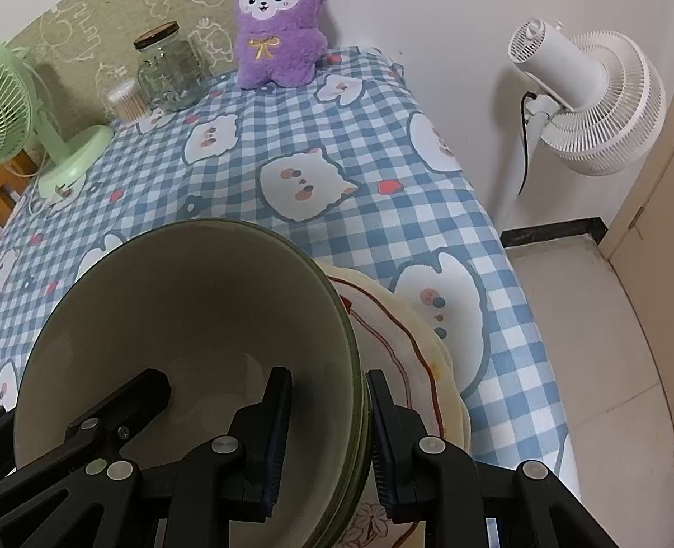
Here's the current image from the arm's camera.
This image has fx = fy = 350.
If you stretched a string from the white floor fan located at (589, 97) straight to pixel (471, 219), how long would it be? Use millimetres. 399 mm
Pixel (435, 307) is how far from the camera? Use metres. 0.226 m
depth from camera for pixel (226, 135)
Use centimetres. 38.3 cm
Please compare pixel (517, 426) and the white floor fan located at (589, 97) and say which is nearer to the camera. pixel (517, 426)
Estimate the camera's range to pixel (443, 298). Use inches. 9.0 in
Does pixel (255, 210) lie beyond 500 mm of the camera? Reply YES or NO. NO
